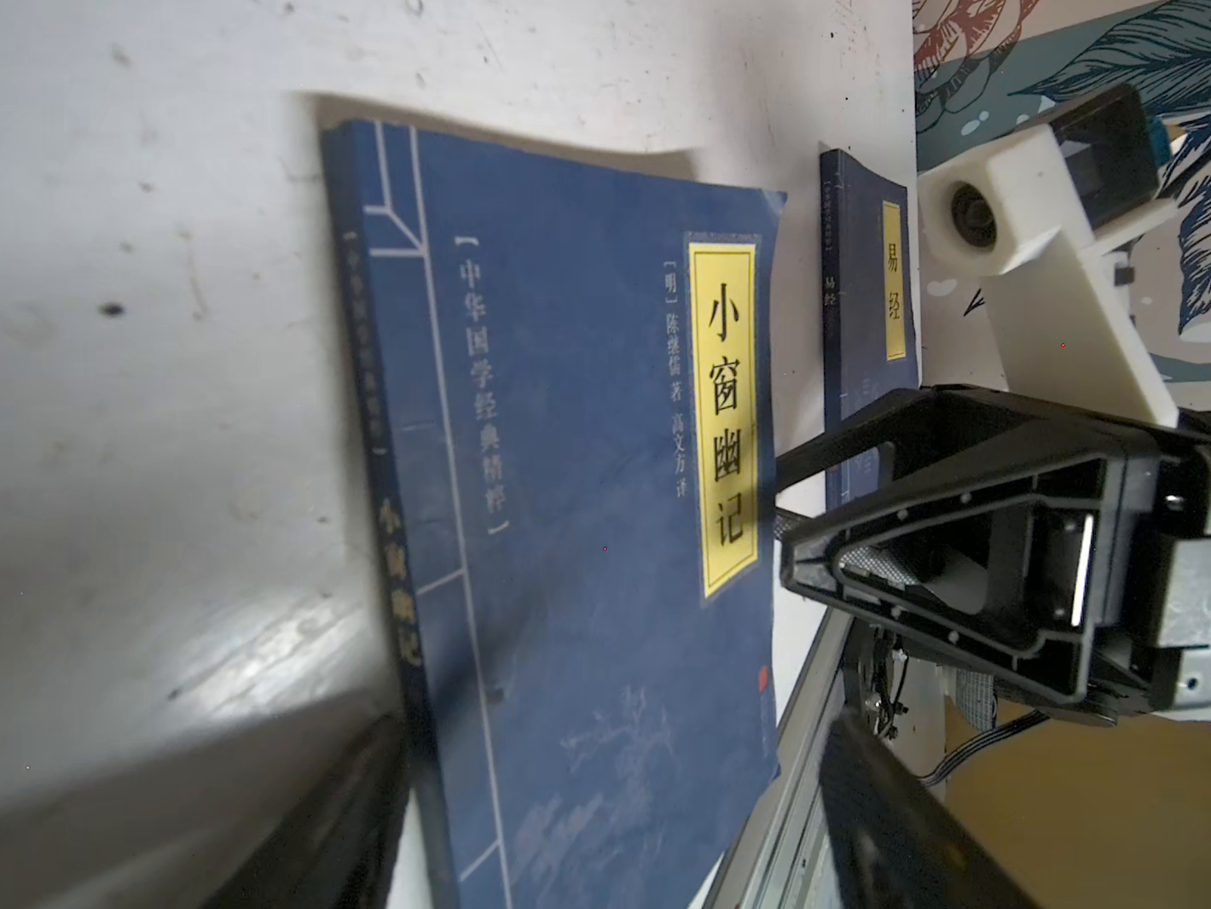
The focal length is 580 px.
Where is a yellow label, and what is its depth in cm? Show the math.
Pixel: (720, 264)
Edges: (722, 244), (726, 581)
Apparent size = sqrt((726 - 722)^2 + (581 - 244)^2) = 337 px
Actual size ≈ 9.1 cm
Depth = focal length * actual size / apparent size = 580 * 9.1 / 337 = 15.7 cm
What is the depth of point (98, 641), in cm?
6.6
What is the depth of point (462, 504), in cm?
9.8
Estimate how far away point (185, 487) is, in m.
0.073
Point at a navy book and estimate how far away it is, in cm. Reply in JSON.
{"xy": [555, 292], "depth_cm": 11.3}
